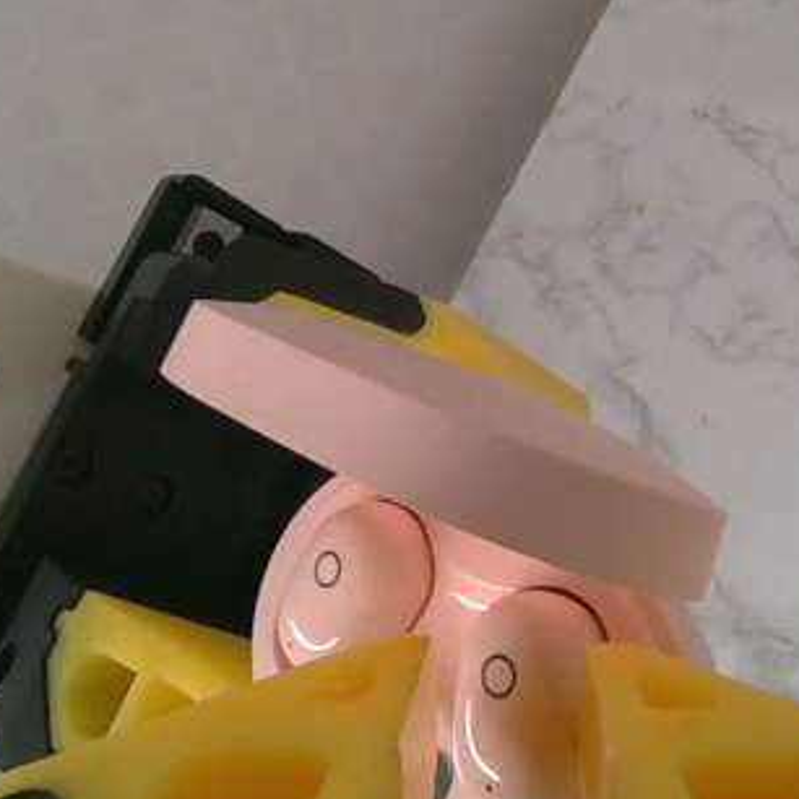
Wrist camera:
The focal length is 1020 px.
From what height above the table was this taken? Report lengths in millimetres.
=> The camera is at 421 millimeters.
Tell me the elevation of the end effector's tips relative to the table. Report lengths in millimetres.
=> The drop is 353 millimeters.
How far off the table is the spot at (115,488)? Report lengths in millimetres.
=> Its height is 359 millimeters.
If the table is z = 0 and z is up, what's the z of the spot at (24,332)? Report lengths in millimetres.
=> Its height is 379 millimeters.
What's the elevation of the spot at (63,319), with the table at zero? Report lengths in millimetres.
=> It's 373 millimeters up.
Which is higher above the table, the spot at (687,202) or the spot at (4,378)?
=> It's the spot at (4,378).
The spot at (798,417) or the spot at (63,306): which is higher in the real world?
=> It's the spot at (63,306).
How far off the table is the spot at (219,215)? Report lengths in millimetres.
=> Its height is 356 millimeters.
